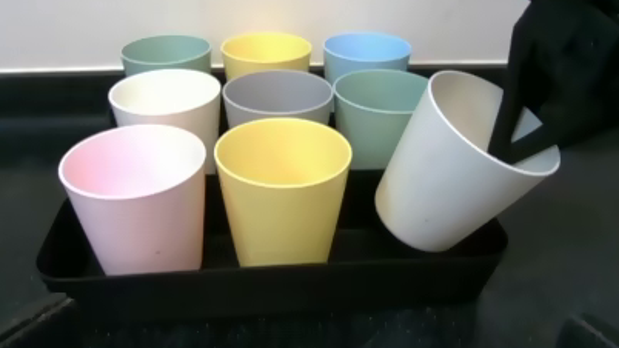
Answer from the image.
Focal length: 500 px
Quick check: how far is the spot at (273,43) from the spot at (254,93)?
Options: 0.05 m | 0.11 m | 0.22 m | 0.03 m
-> 0.11 m
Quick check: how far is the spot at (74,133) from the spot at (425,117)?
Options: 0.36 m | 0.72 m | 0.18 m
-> 0.36 m
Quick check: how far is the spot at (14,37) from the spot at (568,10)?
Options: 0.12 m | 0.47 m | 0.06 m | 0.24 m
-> 0.47 m
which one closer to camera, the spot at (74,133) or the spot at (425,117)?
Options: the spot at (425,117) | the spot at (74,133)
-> the spot at (425,117)
